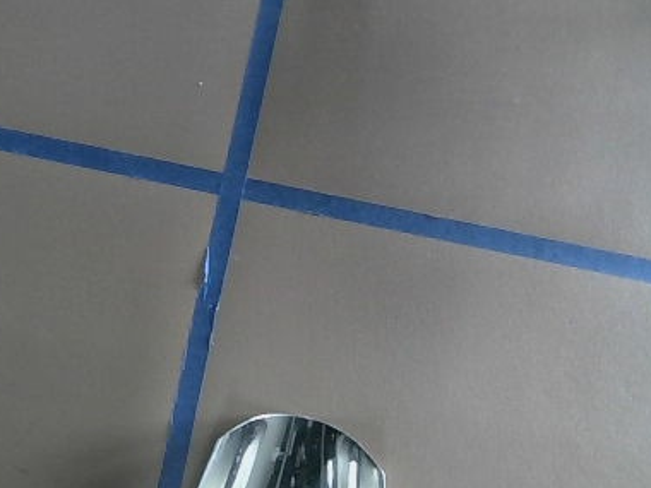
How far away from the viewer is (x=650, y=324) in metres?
0.357

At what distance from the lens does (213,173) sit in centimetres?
34.5

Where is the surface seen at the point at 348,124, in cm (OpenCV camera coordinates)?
(1.0, -5.2, 35.3)

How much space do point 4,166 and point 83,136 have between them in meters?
0.036

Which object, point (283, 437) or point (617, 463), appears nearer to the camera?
point (283, 437)

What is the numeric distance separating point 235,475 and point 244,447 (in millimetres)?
12

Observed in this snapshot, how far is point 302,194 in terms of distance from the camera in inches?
13.70

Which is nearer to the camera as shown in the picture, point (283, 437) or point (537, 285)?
point (283, 437)

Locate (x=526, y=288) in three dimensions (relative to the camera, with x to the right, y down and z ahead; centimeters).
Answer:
(8.8, 2.0, 35.3)

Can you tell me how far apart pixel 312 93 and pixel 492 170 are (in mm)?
86

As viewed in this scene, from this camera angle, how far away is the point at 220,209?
0.344m

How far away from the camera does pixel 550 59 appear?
36.4 centimetres

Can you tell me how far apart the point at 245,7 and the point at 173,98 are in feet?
0.167

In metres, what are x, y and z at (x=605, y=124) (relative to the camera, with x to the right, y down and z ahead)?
(0.124, -0.053, 0.364)

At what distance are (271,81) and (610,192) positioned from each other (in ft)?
0.517

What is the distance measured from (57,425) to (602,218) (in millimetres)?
254

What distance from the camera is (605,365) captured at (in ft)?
1.161

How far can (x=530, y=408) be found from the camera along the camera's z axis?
34.9cm

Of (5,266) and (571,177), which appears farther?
(571,177)

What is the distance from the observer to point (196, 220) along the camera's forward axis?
13.48 inches

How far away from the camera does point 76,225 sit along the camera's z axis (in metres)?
0.337
